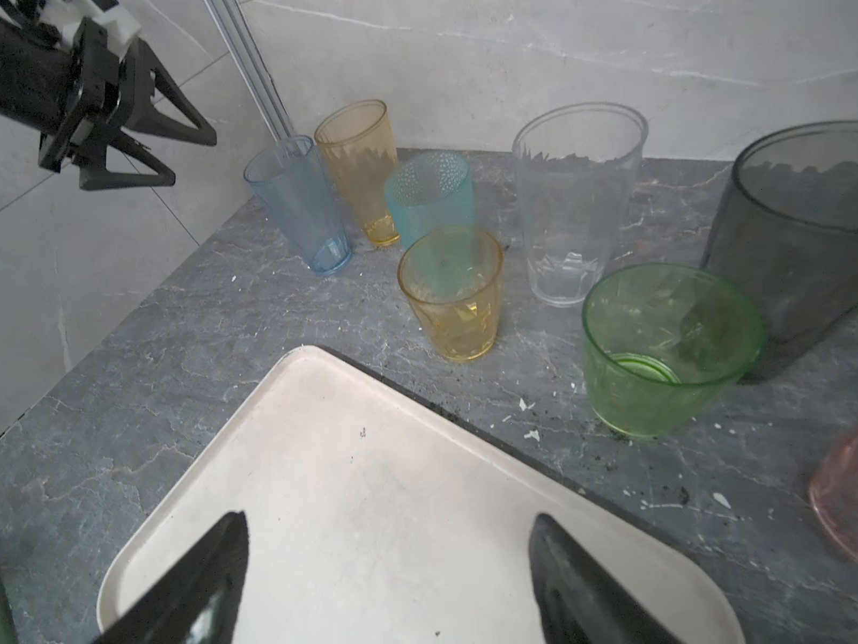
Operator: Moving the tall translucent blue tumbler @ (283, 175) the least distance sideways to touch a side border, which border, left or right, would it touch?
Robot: left
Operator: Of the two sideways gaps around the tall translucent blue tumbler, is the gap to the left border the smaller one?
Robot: yes
